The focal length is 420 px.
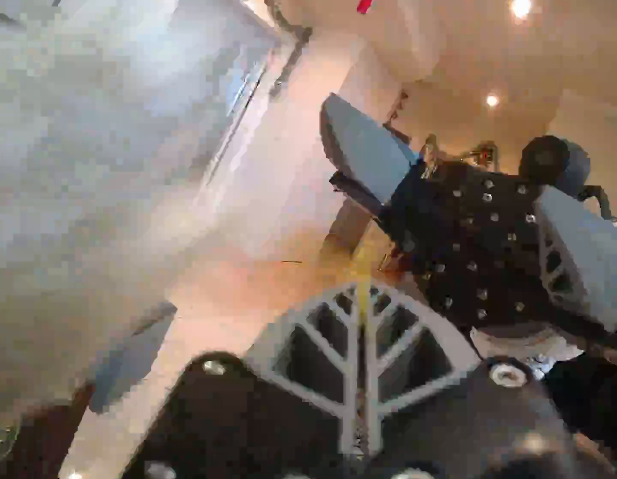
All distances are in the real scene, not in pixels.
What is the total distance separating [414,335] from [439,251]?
4.54 inches

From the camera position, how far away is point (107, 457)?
135.2 centimetres

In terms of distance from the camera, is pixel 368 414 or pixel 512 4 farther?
pixel 512 4

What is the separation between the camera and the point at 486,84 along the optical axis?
13.444ft

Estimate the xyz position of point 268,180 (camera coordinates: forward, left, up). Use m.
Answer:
(4.031, 0.389, 0.539)

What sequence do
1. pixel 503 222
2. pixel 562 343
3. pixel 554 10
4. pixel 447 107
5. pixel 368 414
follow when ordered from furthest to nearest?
pixel 447 107
pixel 554 10
pixel 562 343
pixel 503 222
pixel 368 414

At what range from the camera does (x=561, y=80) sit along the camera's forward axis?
310.5cm

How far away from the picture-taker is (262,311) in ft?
10.093

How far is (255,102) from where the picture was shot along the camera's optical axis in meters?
4.035

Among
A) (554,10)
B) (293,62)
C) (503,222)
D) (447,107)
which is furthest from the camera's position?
(447,107)

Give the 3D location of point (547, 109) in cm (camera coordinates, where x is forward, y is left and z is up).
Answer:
(381.7, -243.6, 127.8)

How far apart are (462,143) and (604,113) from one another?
7.111 feet

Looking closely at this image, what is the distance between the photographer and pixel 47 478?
1.522 ft

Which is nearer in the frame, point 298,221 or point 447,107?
point 298,221

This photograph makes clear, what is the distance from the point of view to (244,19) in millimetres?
3563

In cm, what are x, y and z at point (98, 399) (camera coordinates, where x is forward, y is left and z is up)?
(148.8, 73.1, -56.4)

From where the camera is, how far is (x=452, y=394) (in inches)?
2.91

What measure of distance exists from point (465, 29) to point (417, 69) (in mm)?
672

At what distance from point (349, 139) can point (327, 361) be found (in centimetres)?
10.3

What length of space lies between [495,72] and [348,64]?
4.762 ft

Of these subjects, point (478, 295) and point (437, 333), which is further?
point (478, 295)

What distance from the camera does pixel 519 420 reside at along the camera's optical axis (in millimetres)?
67

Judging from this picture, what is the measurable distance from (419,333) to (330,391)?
0.080 feet
